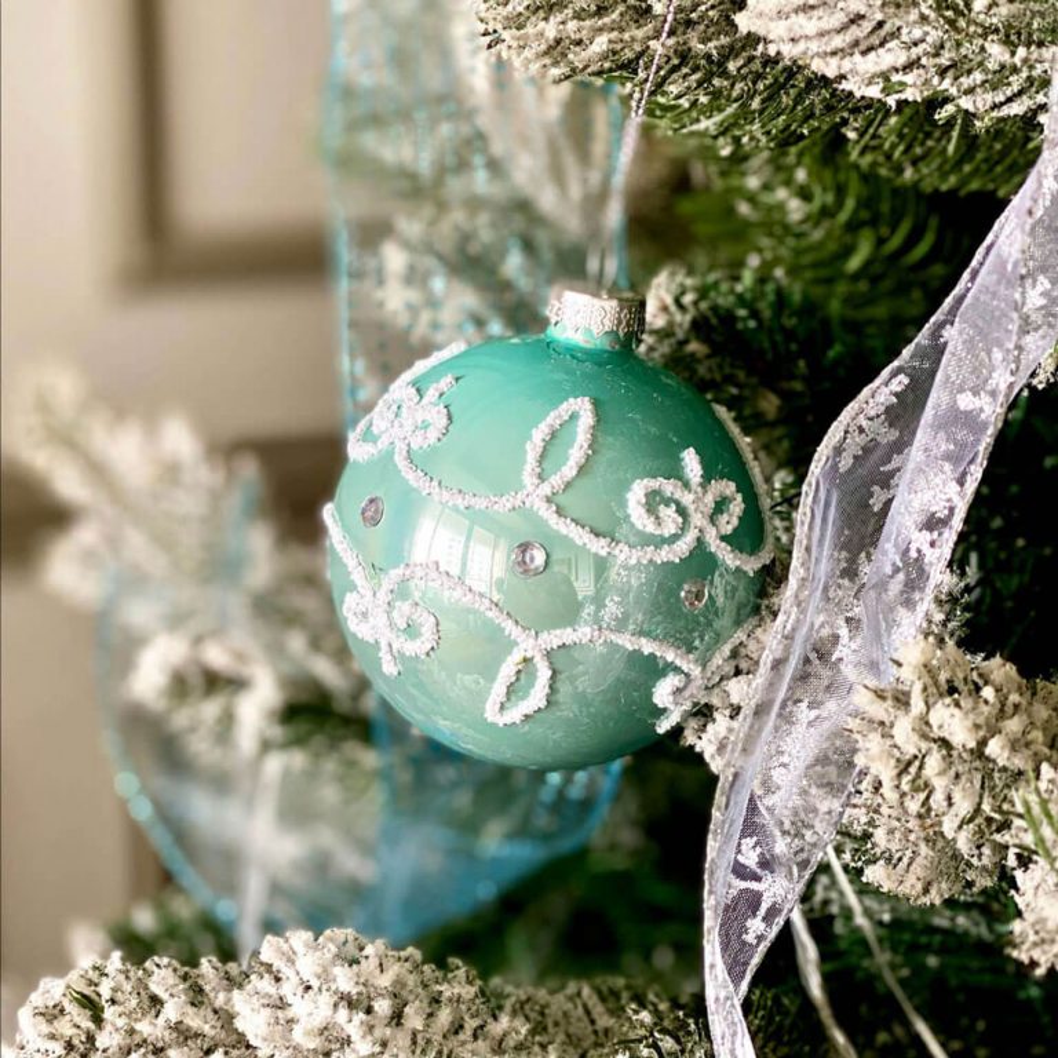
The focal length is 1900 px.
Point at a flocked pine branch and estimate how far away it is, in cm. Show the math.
Location: (362, 1013)
Endpoints: (32, 1002), (814, 1040)
Size in the image = √((814 - 32)² + (1040 - 1002)²) = 783 px
True size ≈ 13.8 cm
Depth = focal length · true size / size in the image = 1900 · 13.8 / 783 = 33.5 cm
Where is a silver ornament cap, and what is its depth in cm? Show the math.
Location: (597, 318)
Endpoints: (547, 313), (645, 323)
Size in the image = √((645 - 547)² + (323 - 313)²) = 99 px
True size ≈ 1.8 cm
Depth = focal length · true size / size in the image = 1900 · 1.8 / 99 = 34.5 cm
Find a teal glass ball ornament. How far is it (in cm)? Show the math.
Location: (547, 543)
Endpoints: (481, 758), (617, 299)
Size in the image = √((617 - 481)² + (758 - 299)²) = 479 px
True size ≈ 8.4 cm
Depth = focal length · true size / size in the image = 1900 · 8.4 / 479 = 33.3 cm
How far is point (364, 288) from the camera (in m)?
0.472
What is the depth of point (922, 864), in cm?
31.1
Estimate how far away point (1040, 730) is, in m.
0.305
